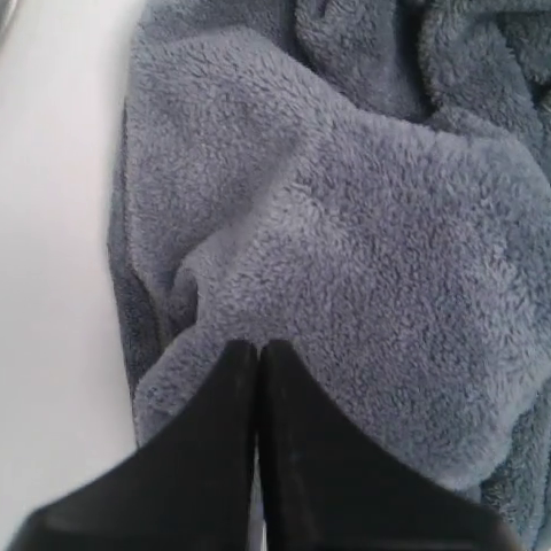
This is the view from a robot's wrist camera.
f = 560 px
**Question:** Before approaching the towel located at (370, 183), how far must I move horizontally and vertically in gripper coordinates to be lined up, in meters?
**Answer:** 0.034 m right / 0.035 m up

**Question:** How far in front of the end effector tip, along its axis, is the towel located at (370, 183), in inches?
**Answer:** About 2.5 in

